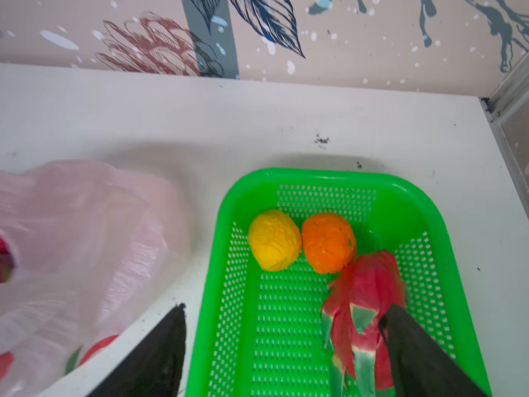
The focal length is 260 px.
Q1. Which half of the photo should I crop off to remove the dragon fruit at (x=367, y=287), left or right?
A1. right

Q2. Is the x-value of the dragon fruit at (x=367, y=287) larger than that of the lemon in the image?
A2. yes

